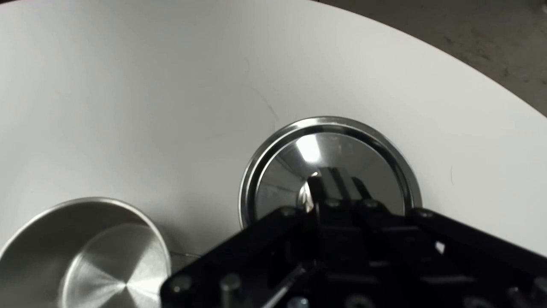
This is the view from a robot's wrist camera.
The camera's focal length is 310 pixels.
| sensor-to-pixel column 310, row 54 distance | 300 mm |
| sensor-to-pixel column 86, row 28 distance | 301 mm |
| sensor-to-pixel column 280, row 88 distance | 286 mm |
